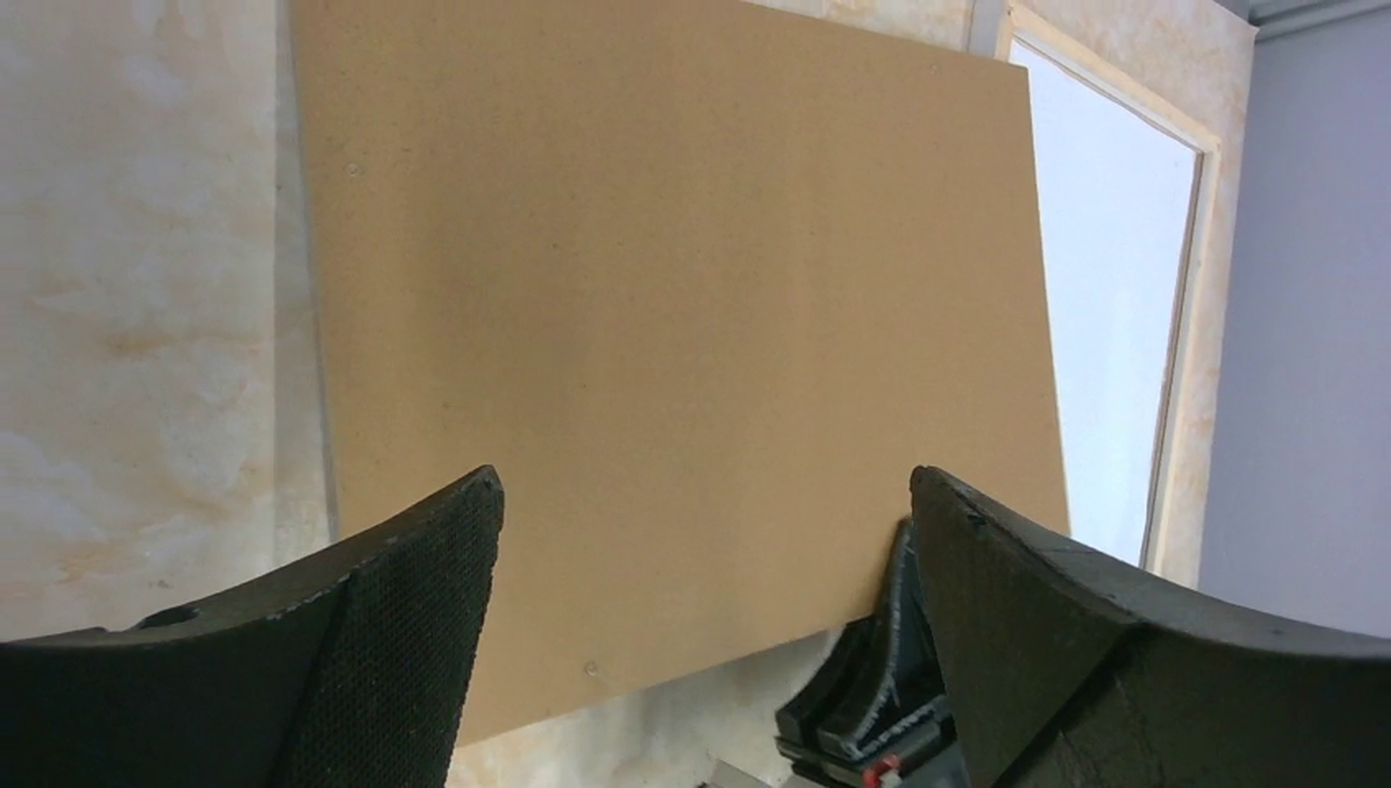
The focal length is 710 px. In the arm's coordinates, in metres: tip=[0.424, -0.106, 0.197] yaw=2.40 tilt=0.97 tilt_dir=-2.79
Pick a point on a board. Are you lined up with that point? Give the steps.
Board: at (656, 329)
Going straight down, the gripper lands at: (489, 428)
Error right in the picture ≈ 0.070 m
Error up in the picture ≈ 0.040 m
Picture right, in the arm's axes = (cos(yaw), sin(yaw)) = (cos(2.40), sin(2.40)) = (-0.737, 0.675)
Picture up, in the arm's axes = (-sin(yaw), cos(yaw)) = (-0.675, -0.737)
Move = error right · picture right + error up · picture up = 0.070 · (-0.737, 0.675) + 0.040 · (-0.675, -0.737) = (-0.079, 0.018) m
Target = tip + move = (0.424, -0.106) + (-0.079, 0.018) = (0.345, -0.088) m
Distance to move = √((-0.079)² + 0.018²) = 0.081 m
Lined up (within 0.02 m)? 0.081 ≥ 0.02, so no
